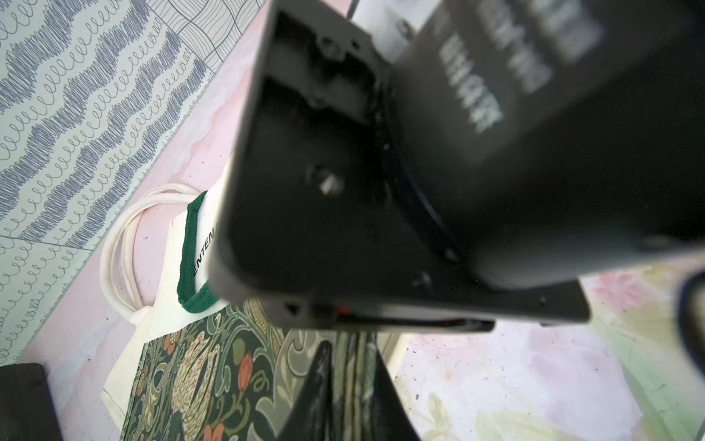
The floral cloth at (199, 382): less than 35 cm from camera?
Yes
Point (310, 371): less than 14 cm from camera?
Yes
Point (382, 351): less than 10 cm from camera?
No
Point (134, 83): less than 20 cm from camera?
No
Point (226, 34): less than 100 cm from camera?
Yes
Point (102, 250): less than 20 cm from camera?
No
